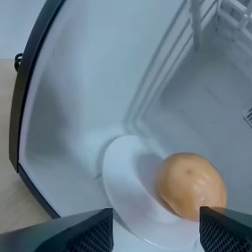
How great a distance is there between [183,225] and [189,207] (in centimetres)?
3.8

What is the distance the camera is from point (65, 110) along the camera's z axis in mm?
94

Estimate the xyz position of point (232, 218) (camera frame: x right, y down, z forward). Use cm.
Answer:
(5.2, 4.7, 4.5)

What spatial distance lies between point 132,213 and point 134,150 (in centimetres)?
7.8

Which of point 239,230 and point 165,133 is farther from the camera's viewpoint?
point 165,133

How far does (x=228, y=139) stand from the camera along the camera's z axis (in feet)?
0.606

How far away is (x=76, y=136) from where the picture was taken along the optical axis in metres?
0.123

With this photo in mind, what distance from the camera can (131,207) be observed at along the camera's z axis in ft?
0.369

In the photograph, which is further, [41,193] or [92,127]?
[92,127]

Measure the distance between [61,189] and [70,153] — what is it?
3.3cm

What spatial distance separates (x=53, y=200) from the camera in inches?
3.42

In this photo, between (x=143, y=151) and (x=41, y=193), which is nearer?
(x=41, y=193)

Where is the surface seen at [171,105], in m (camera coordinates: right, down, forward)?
(0.078, -0.038, 0.222)

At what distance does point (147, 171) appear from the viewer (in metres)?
0.159

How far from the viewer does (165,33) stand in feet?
0.319

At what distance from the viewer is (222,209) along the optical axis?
5.9 cm

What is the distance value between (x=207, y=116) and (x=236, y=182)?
13.9cm

